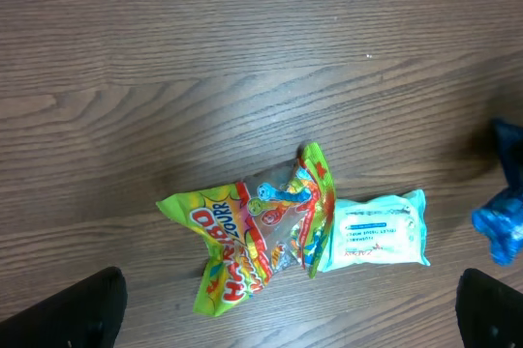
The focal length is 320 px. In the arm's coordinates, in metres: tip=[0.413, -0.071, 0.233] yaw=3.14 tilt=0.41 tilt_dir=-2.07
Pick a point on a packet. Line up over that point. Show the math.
Packet: at (379, 227)
Going straight down, the gripper lands at: (242, 188)
Offset right in the image ≈ 0.144 m
Offset up in the image ≈ -0.046 m
Image right, in the arm's axes = (cos(yaw), sin(yaw)) = (cos(3.14), sin(3.14)) = (-1.000, 0.002)
Image up, in the arm's axes = (-sin(yaw), cos(yaw)) = (-0.002, -1.000)
Move = offset right * image right + offset up * image up = 0.144 * (-1.000, 0.002) + (-0.046) * (-0.002, -1.000) = (-0.144, 0.046) m
Goal = tip + move = (0.413, -0.071) + (-0.144, 0.046) = (0.269, -0.025) m
Distance to move = sqrt((-0.144)^2 + 0.046^2) = 0.151 m
Lined up before moving (within 0.02 m)? 0.151 >= 0.02, so no
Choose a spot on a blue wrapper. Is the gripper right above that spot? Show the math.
Blue wrapper: at (508, 218)
Going straight down, the gripper lands at: (242, 188)
Offset right in the image ≈ 0.249 m
Offset up in the image ≈ -0.028 m
Image right, in the arm's axes = (cos(yaw), sin(yaw)) = (cos(3.14), sin(3.14)) = (-1.000, 0.002)
Image up, in the arm's axes = (-sin(yaw), cos(yaw)) = (-0.002, -1.000)
Move = offset right * image right + offset up * image up = 0.249 * (-1.000, 0.002) + (-0.028) * (-0.002, -1.000) = (-0.249, 0.028) m
Goal = tip + move = (0.413, -0.071) + (-0.249, 0.028) = (0.164, -0.043) m
Distance to move = sqrt((-0.249)^2 + 0.028^2) = 0.251 m
Lined up (within 0.02 m)? 0.251 >= 0.02, so no
